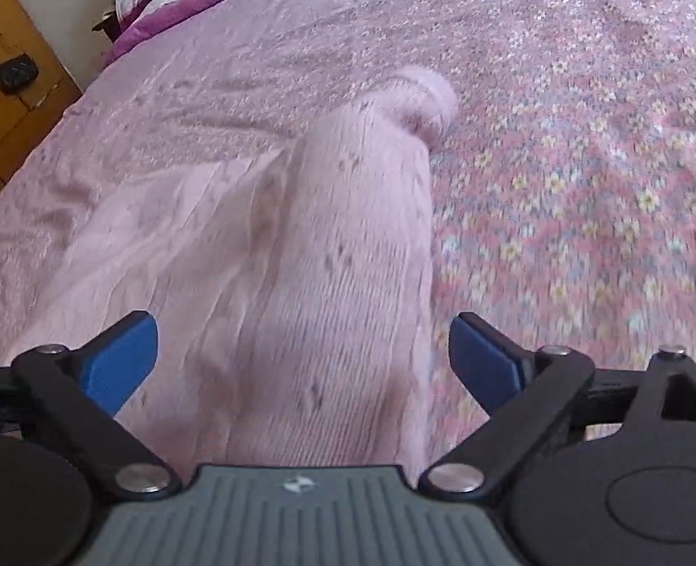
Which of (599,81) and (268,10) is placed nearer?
(599,81)

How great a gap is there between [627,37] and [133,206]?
37.4 centimetres

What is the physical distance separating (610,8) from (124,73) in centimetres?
109.6

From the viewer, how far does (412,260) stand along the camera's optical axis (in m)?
0.215

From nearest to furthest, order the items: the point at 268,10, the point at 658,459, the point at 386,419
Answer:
the point at 658,459, the point at 386,419, the point at 268,10

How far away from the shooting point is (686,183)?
216 mm

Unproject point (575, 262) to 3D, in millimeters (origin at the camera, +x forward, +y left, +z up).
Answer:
(227, -103, 6)

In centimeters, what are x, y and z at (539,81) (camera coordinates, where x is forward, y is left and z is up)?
(32.3, -13.1, 12.9)

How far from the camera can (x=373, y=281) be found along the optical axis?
20.3 cm

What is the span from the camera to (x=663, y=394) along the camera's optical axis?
7.8cm

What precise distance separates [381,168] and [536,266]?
8.5cm

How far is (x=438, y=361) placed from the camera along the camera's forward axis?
0.230 m

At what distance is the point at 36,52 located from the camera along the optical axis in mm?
2273

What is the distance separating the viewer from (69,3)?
2.168 m

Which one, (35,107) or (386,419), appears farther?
(35,107)

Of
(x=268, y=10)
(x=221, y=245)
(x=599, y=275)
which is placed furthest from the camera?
(x=268, y=10)

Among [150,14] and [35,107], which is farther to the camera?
[35,107]

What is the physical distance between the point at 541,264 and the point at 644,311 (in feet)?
0.184

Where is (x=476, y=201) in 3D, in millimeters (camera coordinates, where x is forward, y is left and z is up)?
(281, -70, 43)

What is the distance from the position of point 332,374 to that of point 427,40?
359 millimetres

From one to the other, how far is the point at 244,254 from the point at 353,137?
0.241 feet

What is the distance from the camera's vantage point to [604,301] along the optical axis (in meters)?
0.209

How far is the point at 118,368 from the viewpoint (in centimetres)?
11.0
